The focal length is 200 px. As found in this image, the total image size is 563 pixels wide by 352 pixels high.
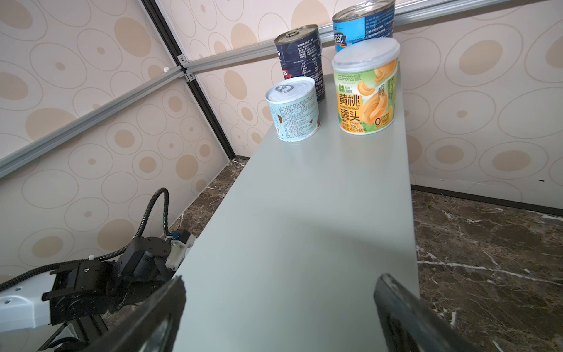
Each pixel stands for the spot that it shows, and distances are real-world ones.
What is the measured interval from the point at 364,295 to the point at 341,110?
0.676 ft

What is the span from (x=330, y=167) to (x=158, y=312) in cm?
20.3

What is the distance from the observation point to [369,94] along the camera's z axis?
230mm

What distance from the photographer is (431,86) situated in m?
0.443

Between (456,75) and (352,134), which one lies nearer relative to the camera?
(352,134)

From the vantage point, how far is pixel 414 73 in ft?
1.446

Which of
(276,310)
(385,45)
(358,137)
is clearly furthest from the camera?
(358,137)

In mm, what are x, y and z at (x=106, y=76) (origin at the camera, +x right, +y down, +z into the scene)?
(-548, -288, 614)

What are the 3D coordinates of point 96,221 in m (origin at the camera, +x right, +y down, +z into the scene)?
(-0.608, 0.145, 0.643)

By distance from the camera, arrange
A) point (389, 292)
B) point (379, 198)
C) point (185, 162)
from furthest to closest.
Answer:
point (185, 162), point (379, 198), point (389, 292)

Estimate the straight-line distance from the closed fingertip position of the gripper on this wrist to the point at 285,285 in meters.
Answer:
0.072

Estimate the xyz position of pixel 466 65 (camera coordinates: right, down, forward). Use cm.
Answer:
(36.9, -20.3, 39.1)

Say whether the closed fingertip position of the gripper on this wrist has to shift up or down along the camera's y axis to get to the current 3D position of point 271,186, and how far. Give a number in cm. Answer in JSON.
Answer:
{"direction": "up", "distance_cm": 3.7}

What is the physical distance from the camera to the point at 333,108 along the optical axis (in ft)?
1.102

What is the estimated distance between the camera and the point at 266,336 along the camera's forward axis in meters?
0.137

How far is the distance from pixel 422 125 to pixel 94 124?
3.071 feet

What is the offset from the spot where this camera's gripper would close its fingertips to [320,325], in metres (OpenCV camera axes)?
(0.027, 0.046, 0.039)

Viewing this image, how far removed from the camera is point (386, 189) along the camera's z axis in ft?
0.637

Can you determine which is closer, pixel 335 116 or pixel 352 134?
pixel 352 134

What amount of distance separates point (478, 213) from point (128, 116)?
1.071 meters

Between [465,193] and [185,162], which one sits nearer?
[465,193]

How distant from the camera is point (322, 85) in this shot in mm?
356

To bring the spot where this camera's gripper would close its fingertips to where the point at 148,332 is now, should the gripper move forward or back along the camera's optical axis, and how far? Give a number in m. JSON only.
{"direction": "back", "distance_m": 0.025}

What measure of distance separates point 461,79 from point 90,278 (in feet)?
2.468

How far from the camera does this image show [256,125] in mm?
827

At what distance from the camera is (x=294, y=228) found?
7.61 inches

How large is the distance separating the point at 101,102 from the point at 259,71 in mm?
506
